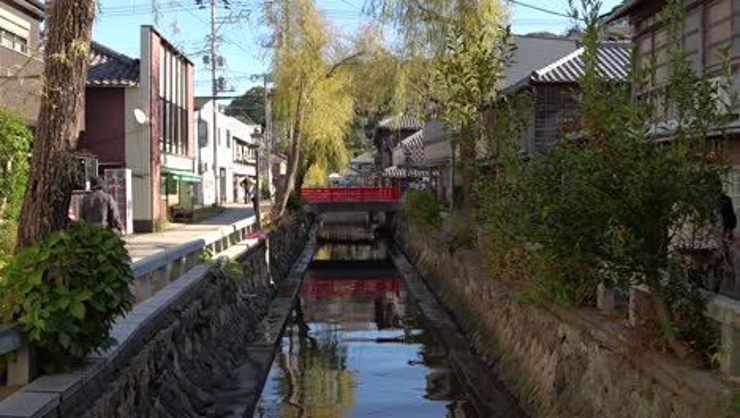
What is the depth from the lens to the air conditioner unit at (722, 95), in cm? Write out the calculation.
Edge pixels: (717, 76), (728, 113)
Actual span parallel to the image plane ≈ 31.9 cm
Span in the image = √((728 − 717)² + (113 − 76)²) = 39 px
Focal length ≈ 760 px
Depth = focal length × actual span / span in the image = 760 × 31.9 / 39 = 621.6 cm
